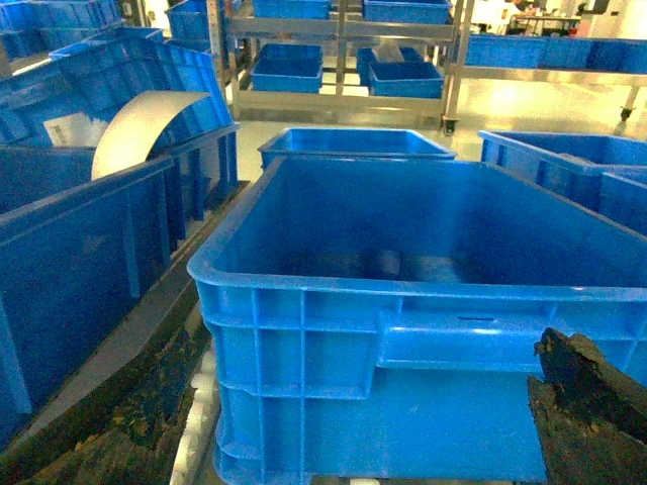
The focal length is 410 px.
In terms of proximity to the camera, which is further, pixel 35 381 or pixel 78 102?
pixel 78 102

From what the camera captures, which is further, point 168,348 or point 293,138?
point 293,138

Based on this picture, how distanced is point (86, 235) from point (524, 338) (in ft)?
1.232

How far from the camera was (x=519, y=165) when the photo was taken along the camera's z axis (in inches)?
31.62

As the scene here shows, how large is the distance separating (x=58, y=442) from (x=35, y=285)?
1.043 feet

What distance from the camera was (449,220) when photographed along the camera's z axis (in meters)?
0.627

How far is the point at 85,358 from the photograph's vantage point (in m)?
0.396

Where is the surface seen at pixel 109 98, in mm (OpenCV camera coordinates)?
(-321, -223, 585)

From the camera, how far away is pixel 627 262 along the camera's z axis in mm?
317

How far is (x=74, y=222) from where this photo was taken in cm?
36.0

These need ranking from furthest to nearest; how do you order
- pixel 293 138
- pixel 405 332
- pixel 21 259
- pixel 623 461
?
pixel 293 138, pixel 21 259, pixel 405 332, pixel 623 461

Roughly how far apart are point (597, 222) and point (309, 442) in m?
0.299

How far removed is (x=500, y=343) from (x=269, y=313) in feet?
0.404

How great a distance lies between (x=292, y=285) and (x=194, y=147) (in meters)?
0.559

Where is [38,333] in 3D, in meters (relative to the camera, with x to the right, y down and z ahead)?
(-0.234, 0.064, 0.324)

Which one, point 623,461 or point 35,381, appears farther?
point 35,381

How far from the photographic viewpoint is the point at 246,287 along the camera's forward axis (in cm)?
21.0

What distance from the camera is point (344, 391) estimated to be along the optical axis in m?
0.242

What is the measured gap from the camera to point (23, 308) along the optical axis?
306 mm

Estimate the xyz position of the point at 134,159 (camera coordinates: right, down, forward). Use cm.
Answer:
(-24.7, -11.8, 51.0)

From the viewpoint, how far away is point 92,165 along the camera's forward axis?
1.823 feet

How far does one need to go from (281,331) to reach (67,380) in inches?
10.32

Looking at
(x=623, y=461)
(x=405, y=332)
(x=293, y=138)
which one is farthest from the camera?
(x=293, y=138)
